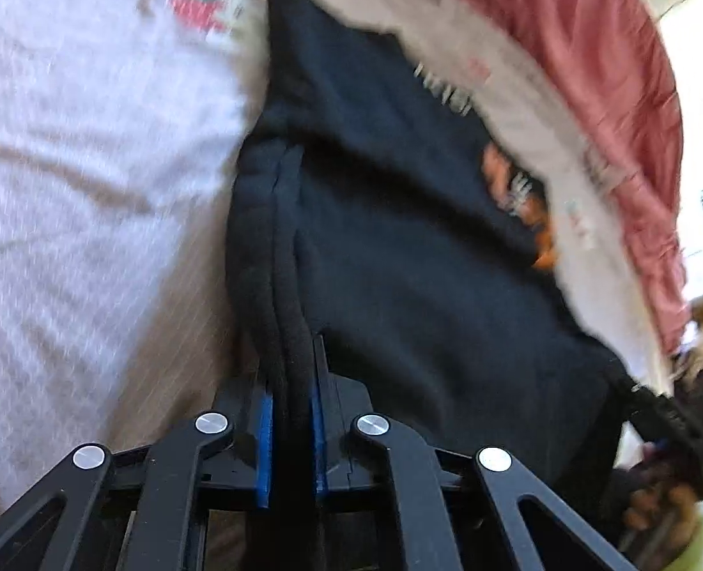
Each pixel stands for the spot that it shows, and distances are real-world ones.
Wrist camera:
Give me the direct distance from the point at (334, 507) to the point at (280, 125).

18.9 centimeters.

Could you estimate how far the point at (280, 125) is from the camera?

20.0 centimeters.

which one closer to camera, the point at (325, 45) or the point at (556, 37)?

The point at (325, 45).

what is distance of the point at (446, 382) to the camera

22.9 centimeters.

